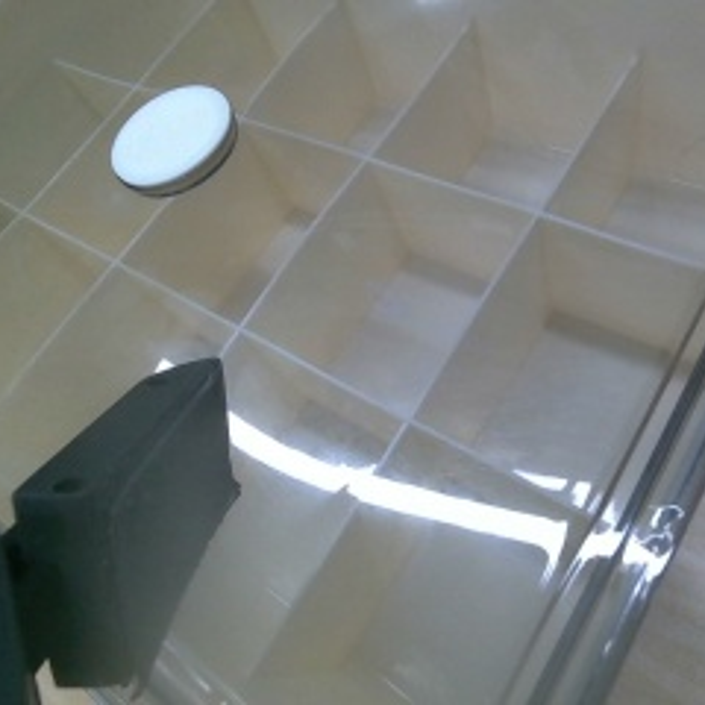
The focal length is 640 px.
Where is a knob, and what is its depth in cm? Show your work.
Location: (171, 139)
Endpoints: (128, 187), (221, 93)
Span in the image = sqrt((221 - 128)^2 + (187 - 93)^2) = 132 px
Real span: about 3.4 cm
Depth = focal length * real span / span in the image = 640 * 3.4 / 132 = 16.5 cm
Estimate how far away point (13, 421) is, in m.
0.185
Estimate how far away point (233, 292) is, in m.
0.238
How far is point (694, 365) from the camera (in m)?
0.101
